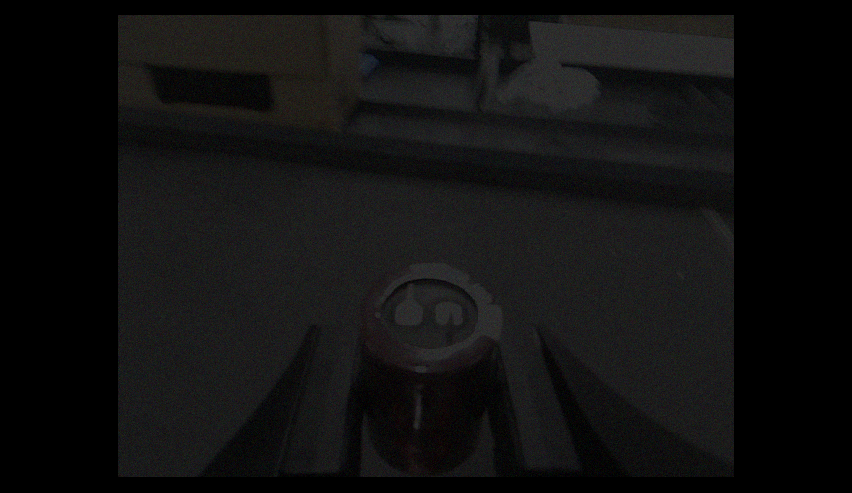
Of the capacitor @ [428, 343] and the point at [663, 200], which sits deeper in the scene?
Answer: The point at [663, 200].
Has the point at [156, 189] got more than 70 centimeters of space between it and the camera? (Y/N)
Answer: Y.
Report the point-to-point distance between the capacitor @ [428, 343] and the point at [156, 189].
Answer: 88.5 centimeters.
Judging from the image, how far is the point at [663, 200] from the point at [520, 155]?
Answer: 27.3 centimeters.
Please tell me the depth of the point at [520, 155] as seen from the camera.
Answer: 85.4 centimeters.
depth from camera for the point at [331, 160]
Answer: 92.9 centimeters.
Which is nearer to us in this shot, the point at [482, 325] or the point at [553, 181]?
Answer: The point at [482, 325].
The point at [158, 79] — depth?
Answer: 91.8 centimeters.
